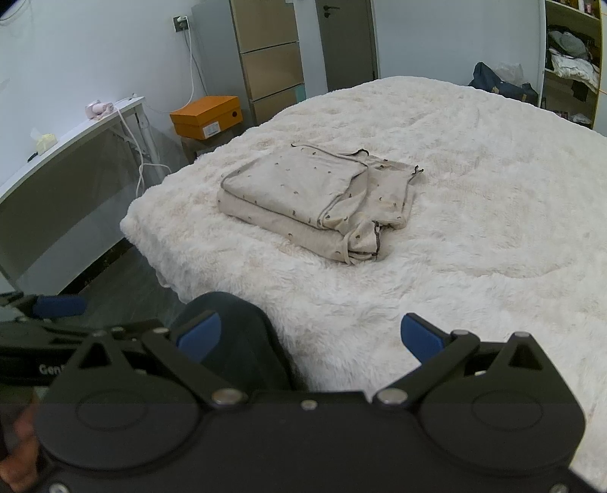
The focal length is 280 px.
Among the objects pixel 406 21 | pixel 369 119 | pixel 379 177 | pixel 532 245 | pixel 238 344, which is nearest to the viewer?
pixel 238 344

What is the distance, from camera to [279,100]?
1.307 m

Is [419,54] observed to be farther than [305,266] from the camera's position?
Yes

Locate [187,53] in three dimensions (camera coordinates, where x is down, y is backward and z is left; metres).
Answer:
(-1.121, -1.182, 0.702)

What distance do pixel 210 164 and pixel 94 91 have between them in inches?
39.72

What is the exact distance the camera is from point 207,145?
3.962 feet

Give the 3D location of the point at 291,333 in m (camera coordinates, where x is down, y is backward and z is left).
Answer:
(0.098, -0.333, 0.025)

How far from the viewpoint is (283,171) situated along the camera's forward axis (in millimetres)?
508

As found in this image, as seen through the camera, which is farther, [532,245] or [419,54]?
[419,54]

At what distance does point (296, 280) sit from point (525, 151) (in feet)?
2.323

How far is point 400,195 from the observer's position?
48.0 cm

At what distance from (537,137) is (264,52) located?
1.223m

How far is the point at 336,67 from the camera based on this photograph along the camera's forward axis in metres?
2.072

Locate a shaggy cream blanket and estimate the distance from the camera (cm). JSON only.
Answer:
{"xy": [474, 266], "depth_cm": 37.9}

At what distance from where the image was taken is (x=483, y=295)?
1.126ft

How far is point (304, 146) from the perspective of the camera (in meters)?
0.573

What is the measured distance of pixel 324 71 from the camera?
6.566 feet

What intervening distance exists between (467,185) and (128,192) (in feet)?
5.135

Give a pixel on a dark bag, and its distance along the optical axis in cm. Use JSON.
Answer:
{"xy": [501, 82], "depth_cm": 146.5}

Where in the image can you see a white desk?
(76, 137)
